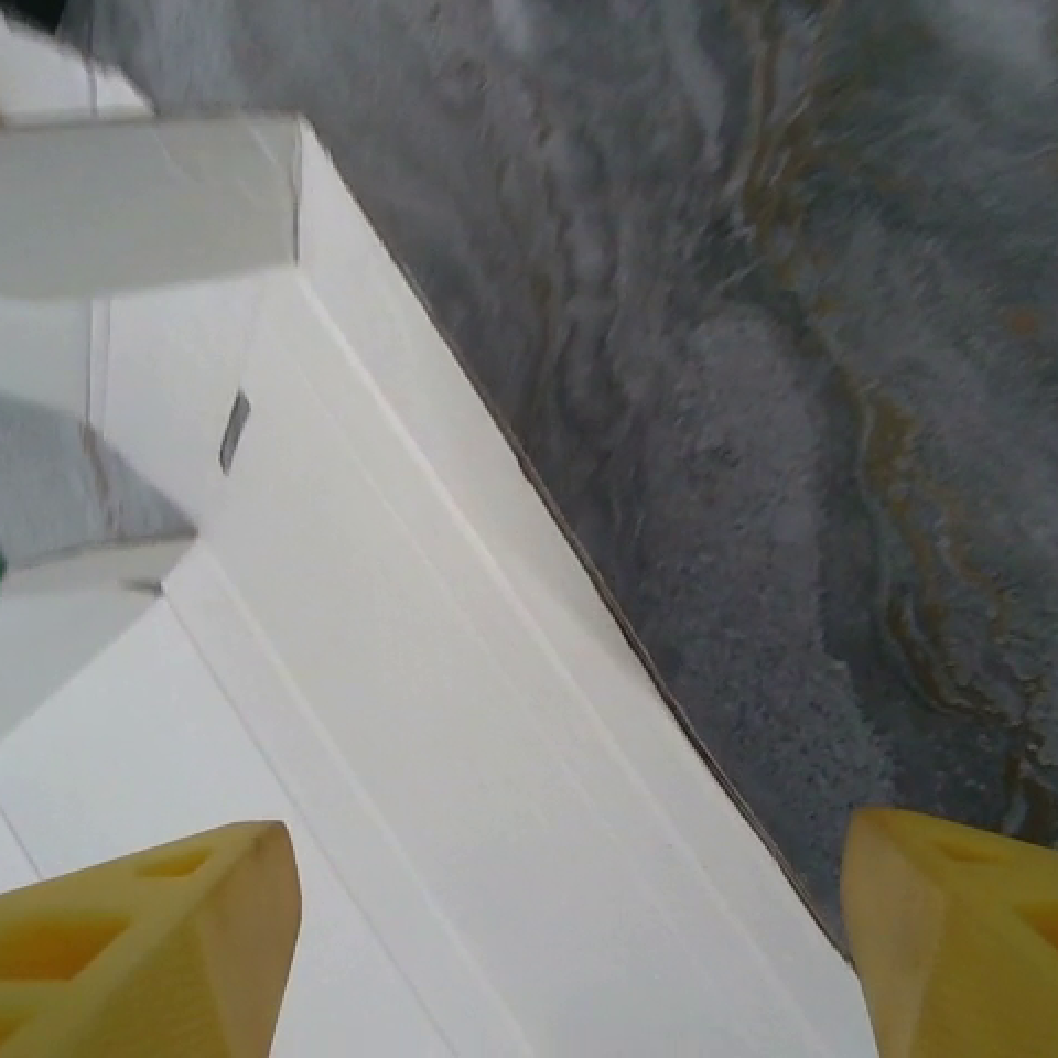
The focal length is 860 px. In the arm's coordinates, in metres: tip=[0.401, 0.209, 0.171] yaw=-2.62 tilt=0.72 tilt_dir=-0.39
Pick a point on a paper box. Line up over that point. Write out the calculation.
Paper box: pixel (384, 662)
Going straight down, the gripper lands at: (840, 715)
Offset right in the image ≈ -0.093 m
Offset up in the image ≈ 0.017 m
Image right, in the arm's axes = (cos(yaw), sin(yaw)) = (cos(-2.62), sin(-2.62)) = (-0.867, -0.498)
Image up, in the arm's axes = (-sin(yaw), cos(yaw)) = (0.498, -0.867)
Move = offset right × image right + offset up × image up = -0.093 × (-0.867, -0.498) + 0.017 × (0.498, -0.867) = (0.089, 0.032) m
Goal = tip + move = (0.401, 0.209) + (0.089, 0.032) = (0.490, 0.241) m
Length of the move = √(0.089² + 0.032²) = 0.095 m
Already lined up (within 0.02 m)? 0.095 ≥ 0.02, so no
